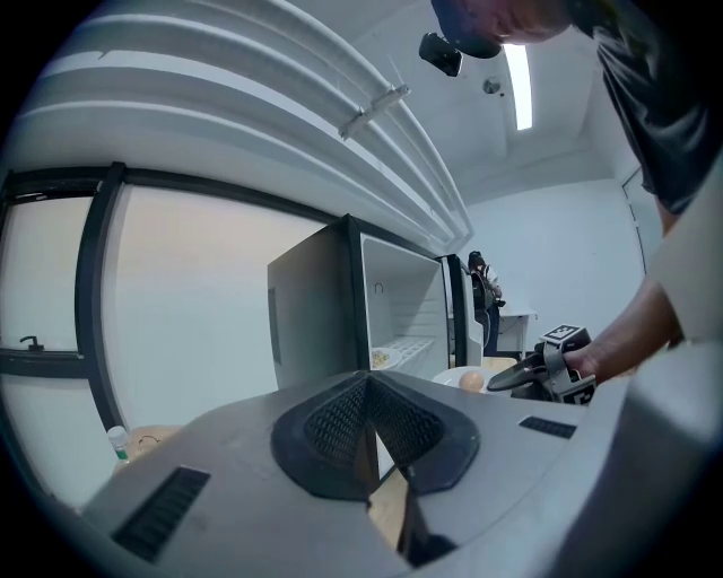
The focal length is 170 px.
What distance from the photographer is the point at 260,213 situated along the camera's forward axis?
867 mm

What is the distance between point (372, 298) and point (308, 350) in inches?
12.37

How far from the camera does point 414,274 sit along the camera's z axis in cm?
56.3

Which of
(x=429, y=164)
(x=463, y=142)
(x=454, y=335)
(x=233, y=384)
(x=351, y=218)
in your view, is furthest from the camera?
(x=463, y=142)

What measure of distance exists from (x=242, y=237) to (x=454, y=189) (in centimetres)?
166.7

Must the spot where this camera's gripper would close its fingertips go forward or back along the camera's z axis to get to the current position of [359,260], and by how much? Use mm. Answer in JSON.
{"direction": "forward", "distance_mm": 118}

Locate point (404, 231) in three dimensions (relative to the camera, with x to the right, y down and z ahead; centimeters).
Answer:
(43.8, -60.6, 178.4)

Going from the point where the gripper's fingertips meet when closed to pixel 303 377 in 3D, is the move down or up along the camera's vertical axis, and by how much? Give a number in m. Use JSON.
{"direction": "down", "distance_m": 0.126}

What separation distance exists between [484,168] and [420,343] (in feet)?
10.975

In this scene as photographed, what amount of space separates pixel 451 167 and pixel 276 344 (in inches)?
128.15

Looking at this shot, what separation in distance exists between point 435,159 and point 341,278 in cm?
125.2

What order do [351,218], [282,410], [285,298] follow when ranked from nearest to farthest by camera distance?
[282,410] → [351,218] → [285,298]

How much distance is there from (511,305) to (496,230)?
46.07 inches

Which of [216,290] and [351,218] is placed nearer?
[351,218]

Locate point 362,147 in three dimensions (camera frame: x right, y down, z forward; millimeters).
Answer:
(-16, -824, 837)

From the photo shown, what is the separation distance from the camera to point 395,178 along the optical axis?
1238mm

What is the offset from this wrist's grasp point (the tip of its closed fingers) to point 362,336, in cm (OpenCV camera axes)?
(-1.1, 1.1, 10.6)

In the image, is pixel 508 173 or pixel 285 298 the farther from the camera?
pixel 508 173

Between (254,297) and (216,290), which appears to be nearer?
(216,290)

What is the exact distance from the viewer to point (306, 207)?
1085 millimetres

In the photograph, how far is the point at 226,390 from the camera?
0.626 meters

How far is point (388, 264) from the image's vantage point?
429mm

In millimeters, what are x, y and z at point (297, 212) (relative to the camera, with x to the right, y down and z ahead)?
(-441, -494, 1032)

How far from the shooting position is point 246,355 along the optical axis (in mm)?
734

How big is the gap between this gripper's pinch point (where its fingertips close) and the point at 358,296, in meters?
0.118

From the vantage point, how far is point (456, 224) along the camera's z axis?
2.090 m

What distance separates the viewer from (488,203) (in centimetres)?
225.8
